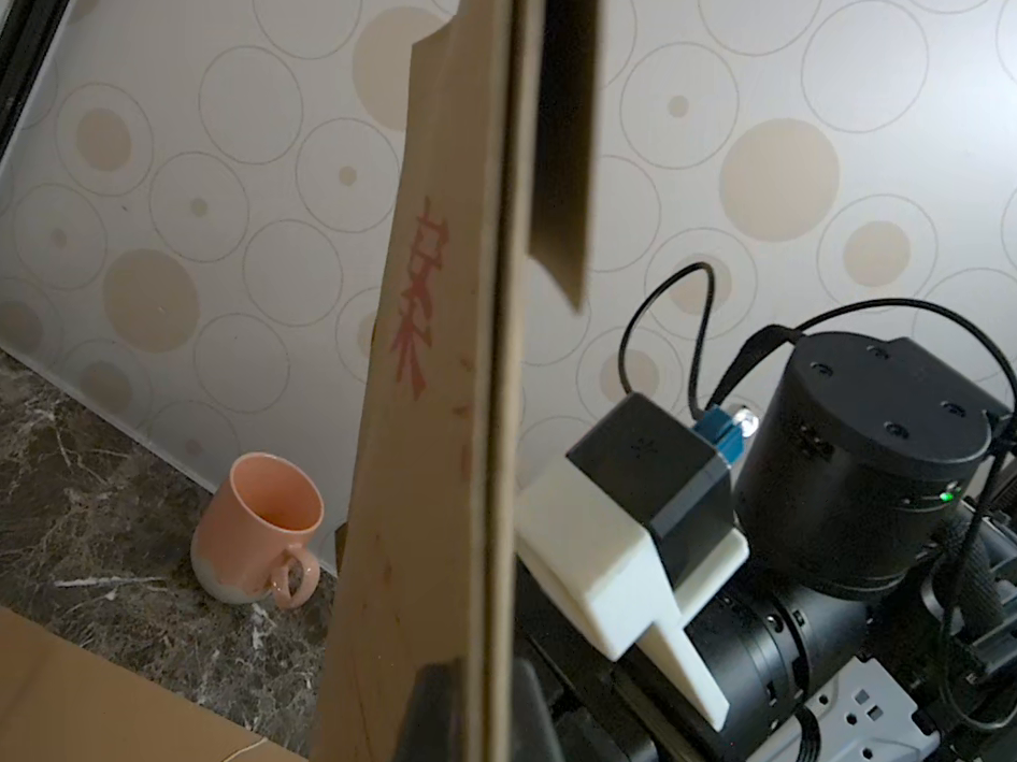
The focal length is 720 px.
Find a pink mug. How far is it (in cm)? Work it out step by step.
Position in the image: (239, 543)
Endpoints: (199, 523), (313, 535)
Size in the image = sqrt((313 - 199)**2 + (535 - 523)**2) = 115 px
Actual size ~ 10.0 cm
Distance from the camera = focal length * actual size / size in the image = 720 * 10.0 / 115 = 62.6 cm
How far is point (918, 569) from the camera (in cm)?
25.0
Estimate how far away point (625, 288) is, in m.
0.705
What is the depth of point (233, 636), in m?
0.604
